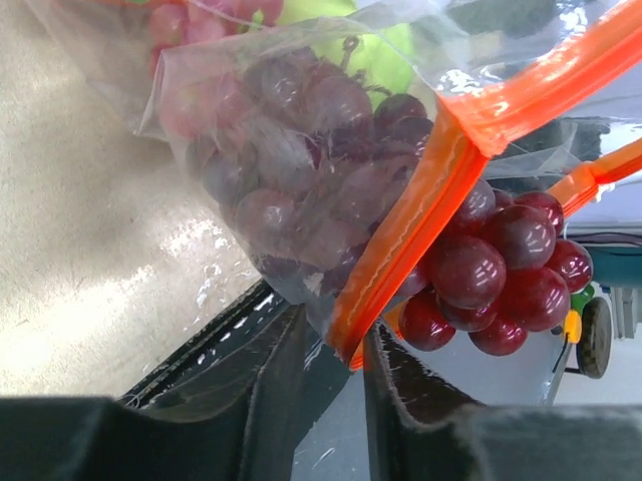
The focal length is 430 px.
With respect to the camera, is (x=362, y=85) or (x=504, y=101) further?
(x=362, y=85)

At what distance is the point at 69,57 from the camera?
22.2 cm

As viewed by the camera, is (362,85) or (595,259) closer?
(362,85)

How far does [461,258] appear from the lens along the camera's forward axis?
0.13 metres

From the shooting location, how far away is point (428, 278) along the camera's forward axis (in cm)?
13.9

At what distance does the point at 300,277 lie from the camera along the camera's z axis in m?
0.14

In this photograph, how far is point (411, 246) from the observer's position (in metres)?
0.10

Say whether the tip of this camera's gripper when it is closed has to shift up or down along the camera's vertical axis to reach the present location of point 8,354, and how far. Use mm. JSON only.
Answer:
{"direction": "down", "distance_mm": 27}

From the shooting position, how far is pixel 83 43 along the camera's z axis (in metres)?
0.21

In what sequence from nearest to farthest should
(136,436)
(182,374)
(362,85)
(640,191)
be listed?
1. (136,436)
2. (362,85)
3. (182,374)
4. (640,191)

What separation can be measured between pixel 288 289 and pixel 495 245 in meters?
0.07

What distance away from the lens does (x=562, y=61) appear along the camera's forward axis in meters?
0.08

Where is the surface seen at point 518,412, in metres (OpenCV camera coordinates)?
(0.015, 0.013, 0.031)

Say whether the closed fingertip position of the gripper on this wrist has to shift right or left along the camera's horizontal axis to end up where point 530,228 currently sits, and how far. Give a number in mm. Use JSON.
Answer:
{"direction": "right", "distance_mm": 62}

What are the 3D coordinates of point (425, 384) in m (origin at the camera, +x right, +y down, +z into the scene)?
(0.020, 0.027, 0.080)

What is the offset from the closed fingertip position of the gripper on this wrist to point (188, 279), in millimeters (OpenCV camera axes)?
(-85, -2, 122)

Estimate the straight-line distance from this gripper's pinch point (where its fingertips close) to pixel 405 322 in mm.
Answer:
25

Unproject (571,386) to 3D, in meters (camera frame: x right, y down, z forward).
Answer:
(1.174, 0.685, 1.925)

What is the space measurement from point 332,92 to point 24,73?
168 mm

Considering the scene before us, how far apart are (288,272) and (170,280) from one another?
5.51 inches

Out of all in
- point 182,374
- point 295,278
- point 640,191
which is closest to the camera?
point 295,278

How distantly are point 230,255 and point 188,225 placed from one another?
0.116 ft

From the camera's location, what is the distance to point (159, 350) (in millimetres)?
259

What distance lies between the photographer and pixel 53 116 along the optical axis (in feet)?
0.72

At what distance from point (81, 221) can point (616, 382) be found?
2.71 m

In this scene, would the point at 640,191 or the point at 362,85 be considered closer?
the point at 362,85

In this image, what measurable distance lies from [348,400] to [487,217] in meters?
0.27
